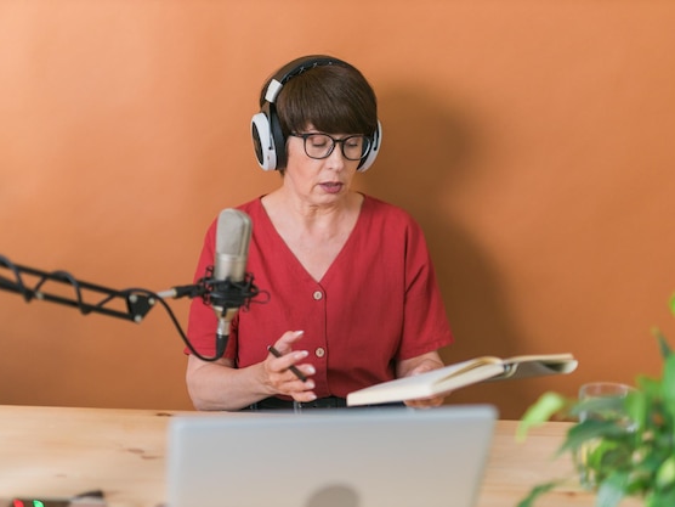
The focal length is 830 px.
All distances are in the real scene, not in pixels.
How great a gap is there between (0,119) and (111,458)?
3.26 feet

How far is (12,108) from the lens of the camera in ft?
6.63

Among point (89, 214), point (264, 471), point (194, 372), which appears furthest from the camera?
point (89, 214)

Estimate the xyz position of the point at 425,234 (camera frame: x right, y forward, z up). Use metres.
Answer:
(0.23, 2.20, 0.05)

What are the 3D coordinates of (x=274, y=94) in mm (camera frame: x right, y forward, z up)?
(-133, 1775, 339)

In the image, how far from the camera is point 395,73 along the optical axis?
82.1 inches

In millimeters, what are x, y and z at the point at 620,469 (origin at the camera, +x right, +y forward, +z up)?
(357, 1057, -272)

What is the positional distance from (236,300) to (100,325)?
112cm

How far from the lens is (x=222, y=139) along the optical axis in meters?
2.09

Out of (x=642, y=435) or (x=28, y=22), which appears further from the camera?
(x=28, y=22)

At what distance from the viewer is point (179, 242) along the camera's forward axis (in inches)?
84.7

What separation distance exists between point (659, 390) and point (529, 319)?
4.06 feet

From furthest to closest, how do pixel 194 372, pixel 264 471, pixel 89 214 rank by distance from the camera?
pixel 89 214 > pixel 194 372 > pixel 264 471

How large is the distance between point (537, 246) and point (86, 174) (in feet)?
3.86

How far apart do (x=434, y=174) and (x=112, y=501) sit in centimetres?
120

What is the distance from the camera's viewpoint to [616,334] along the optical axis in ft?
7.43

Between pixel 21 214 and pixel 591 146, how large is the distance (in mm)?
1461

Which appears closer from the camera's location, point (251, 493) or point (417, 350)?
point (251, 493)

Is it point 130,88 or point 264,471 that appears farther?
point 130,88

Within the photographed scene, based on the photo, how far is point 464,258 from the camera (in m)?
2.22

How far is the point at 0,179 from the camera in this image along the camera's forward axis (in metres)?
2.06

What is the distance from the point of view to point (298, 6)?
202cm

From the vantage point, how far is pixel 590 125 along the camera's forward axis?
2.14 metres
